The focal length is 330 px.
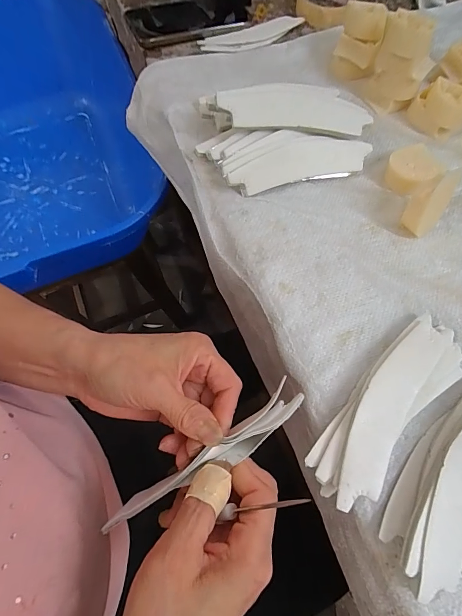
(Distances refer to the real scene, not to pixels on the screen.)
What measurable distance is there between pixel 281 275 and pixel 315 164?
0.443 ft

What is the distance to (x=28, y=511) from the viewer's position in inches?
8.44

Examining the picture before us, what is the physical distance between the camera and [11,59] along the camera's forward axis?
0.757 m

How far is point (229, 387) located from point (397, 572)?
6.68 inches

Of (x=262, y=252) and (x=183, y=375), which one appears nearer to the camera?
(x=183, y=375)

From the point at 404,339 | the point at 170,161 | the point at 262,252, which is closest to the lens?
the point at 404,339

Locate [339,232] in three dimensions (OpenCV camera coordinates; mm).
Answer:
(112, -76, 331)

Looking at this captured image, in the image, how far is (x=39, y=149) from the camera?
75.1 centimetres

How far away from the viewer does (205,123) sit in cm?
39.3

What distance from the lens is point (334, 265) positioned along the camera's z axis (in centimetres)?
31.6

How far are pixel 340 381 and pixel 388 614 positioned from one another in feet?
0.522

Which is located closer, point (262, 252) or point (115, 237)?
point (262, 252)

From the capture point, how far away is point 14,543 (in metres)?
0.202

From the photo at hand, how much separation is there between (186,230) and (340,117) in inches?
34.87

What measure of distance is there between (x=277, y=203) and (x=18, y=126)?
705mm

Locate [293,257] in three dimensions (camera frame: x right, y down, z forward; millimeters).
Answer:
(62, -49, 321)

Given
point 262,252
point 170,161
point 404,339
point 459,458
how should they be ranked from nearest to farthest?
point 459,458
point 404,339
point 262,252
point 170,161

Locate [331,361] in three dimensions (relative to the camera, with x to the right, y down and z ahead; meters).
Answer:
(0.087, 0.045, 0.276)

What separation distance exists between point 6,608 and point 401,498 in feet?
0.804

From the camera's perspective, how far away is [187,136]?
15.62 inches

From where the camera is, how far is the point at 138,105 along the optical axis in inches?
16.74

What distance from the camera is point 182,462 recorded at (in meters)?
0.213

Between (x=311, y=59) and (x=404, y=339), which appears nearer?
(x=404, y=339)
